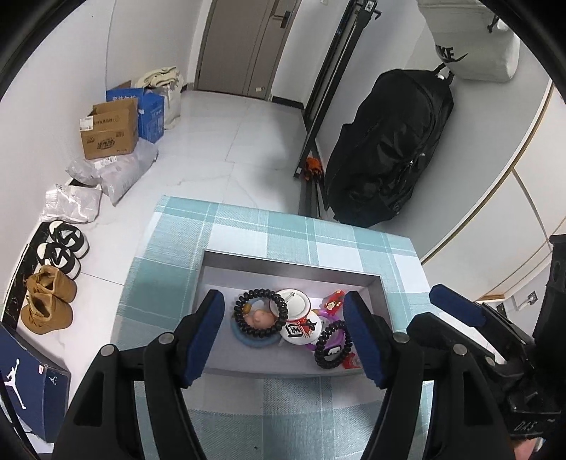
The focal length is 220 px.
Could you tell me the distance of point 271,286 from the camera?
0.23 metres

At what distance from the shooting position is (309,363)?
0.20 meters

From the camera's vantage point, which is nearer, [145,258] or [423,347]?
[423,347]

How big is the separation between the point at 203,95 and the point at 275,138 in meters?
1.11

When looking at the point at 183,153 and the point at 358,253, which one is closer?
the point at 358,253

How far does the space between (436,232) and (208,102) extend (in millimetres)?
2075

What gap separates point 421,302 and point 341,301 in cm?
17.5

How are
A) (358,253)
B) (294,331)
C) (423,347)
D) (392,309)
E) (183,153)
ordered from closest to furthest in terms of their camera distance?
(423,347), (294,331), (392,309), (358,253), (183,153)

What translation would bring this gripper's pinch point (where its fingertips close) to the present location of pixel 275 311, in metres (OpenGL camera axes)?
(-0.007, -0.034, -0.074)

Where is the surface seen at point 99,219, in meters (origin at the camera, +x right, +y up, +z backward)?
(-0.749, 0.091, -0.659)

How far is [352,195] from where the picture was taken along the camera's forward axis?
1.689 ft

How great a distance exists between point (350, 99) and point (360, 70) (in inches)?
6.85

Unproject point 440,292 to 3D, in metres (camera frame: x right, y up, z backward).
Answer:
(0.131, -0.042, -0.142)

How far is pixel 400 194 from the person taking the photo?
0.45 m

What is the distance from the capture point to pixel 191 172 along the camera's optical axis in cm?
97.4

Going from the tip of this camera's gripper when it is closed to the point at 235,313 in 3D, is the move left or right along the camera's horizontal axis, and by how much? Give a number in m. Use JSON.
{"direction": "left", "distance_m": 0.045}

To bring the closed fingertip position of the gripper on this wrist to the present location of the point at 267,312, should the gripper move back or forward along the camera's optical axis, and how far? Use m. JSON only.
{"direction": "forward", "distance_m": 0.075}

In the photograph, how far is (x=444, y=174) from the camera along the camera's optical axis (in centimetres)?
37.6

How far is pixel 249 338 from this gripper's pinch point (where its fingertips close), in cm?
9.1

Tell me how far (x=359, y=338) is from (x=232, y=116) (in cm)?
184.3

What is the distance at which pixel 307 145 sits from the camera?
100.5cm

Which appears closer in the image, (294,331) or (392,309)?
(294,331)

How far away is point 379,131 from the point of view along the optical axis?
0.40 m

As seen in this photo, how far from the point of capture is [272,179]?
3.608 ft

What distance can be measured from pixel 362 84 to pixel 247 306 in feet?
3.49

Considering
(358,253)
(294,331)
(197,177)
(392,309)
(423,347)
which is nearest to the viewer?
(423,347)

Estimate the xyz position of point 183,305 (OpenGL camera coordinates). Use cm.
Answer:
(-10.1, -6.6, -20.0)
